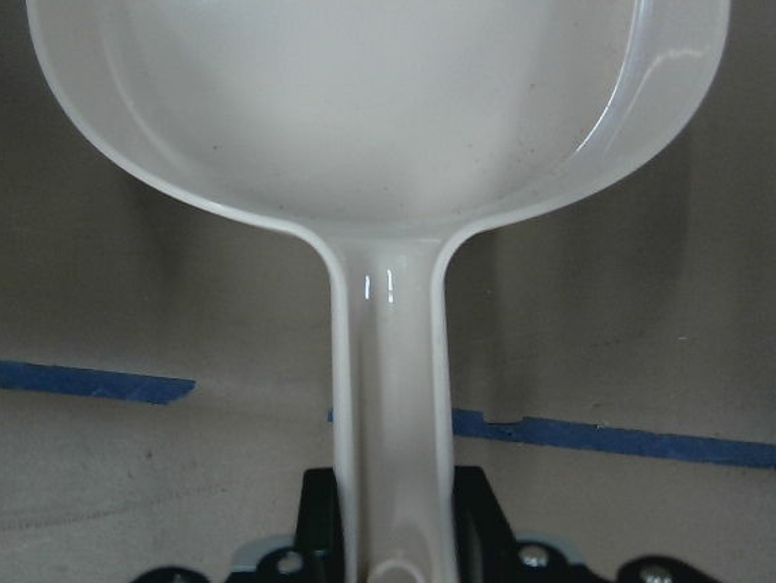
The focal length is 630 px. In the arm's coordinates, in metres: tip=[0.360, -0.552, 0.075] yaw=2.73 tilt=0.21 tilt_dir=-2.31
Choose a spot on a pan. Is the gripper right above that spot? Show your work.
Pan: pixel (385, 76)
Spot straight below the gripper: (391, 506)
Offset right in the picture ≈ 0.010 m
Offset up in the picture ≈ 0.140 m
Picture right, in the arm's axes = (cos(yaw), sin(yaw)) = (cos(2.73), sin(2.73)) = (-0.916, 0.400)
Picture up, in the arm's axes = (-sin(yaw), cos(yaw)) = (-0.400, -0.916)
Move = offset right × picture right + offset up × picture up = 0.010 × (-0.916, 0.400) + 0.140 × (-0.400, -0.916) = (-0.065, -0.124) m
Goal = tip + move = (0.360, -0.552) + (-0.065, -0.124) = (0.295, -0.676) m
Length of the move = √((-0.065)² + (-0.124)²) = 0.140 m
Lined up (within 0.02 m)? 0.140 ≥ 0.02, so no
